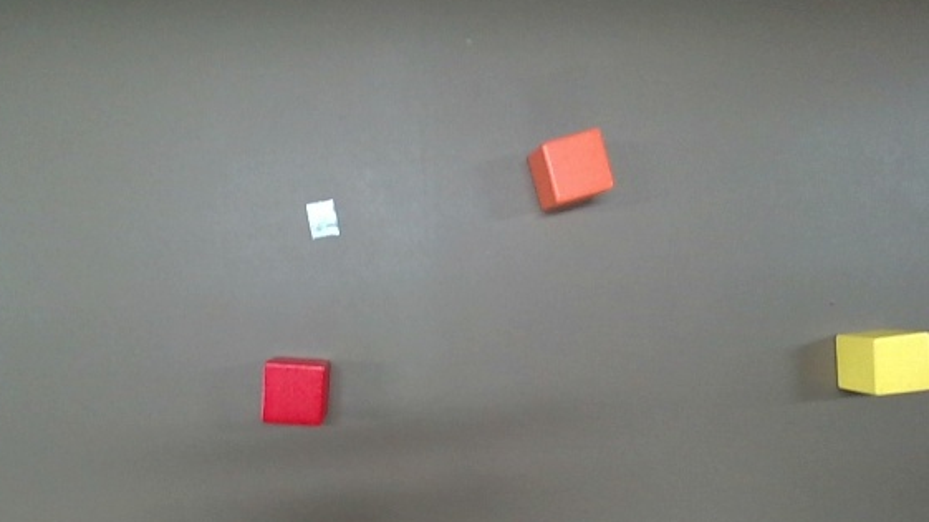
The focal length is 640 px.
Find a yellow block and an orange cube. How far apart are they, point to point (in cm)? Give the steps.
Yellow block: at (880, 362), depth ≈ 53.6 cm
Orange cube: at (570, 166), depth ≈ 51.0 cm
Gap in the image plane ≈ 31.1 cm
Depth gap = 53.6 − 51.0 = 2.6 cm
Distance = √(gap in the image plane² + depth gap²) = √(31.1² + 2.6²) = 31.2 cm
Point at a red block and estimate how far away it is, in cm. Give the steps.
Pixel: (293, 381)
Opposite edges: (294, 422), (297, 358)
Apparent size = √((297 − 294)² + (422 − 358)²) = 64 px
Real size ≈ 5.2 cm
Distance = focal length × real size ÷ apparent size = 640 × 5.2 ÷ 64 = 52.0 cm
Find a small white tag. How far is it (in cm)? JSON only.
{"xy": [323, 221], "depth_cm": 55.2}
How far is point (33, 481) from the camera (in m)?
0.556
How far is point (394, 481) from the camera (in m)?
0.571
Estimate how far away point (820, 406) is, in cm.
58.4
